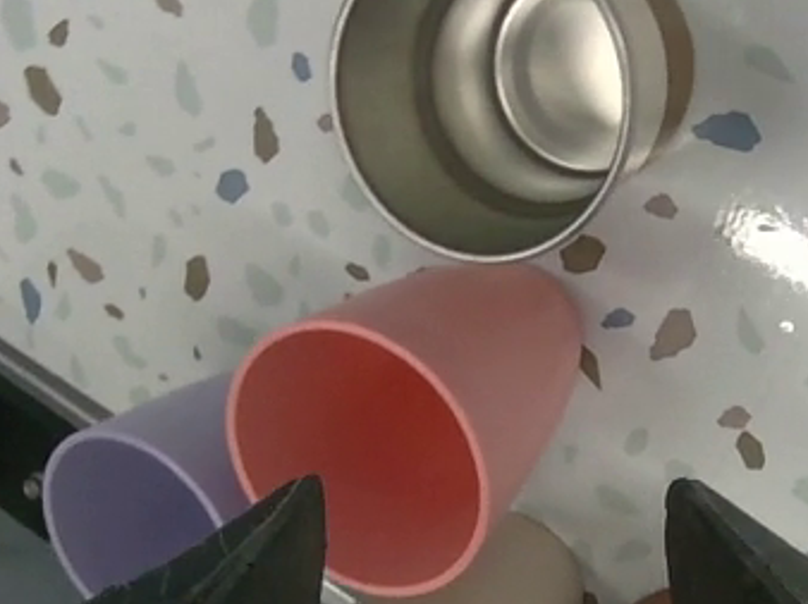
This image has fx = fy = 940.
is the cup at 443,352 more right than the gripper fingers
no
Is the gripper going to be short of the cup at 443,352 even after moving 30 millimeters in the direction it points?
yes
